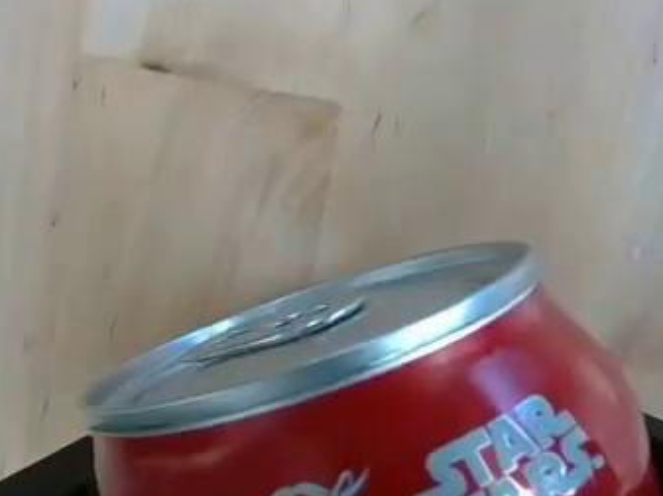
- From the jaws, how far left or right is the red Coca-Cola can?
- 0.7 cm left
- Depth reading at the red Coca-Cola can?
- 6.0 cm
